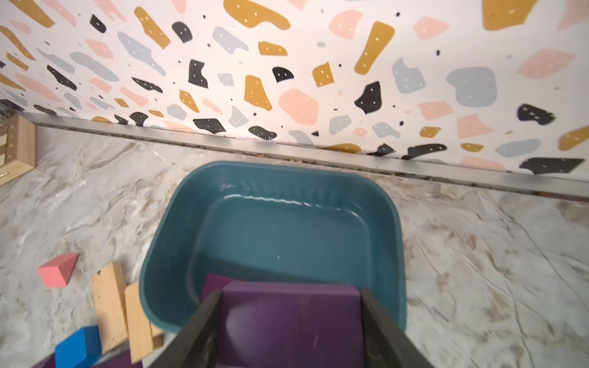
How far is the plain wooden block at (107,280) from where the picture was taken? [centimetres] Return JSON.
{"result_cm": 25.5}
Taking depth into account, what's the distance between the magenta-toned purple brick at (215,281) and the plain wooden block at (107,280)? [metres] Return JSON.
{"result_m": 0.141}
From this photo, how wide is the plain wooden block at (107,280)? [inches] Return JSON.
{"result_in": 1.4}
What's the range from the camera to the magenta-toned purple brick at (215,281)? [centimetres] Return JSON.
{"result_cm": 23.7}
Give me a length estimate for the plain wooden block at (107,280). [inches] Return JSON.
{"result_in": 3.5}
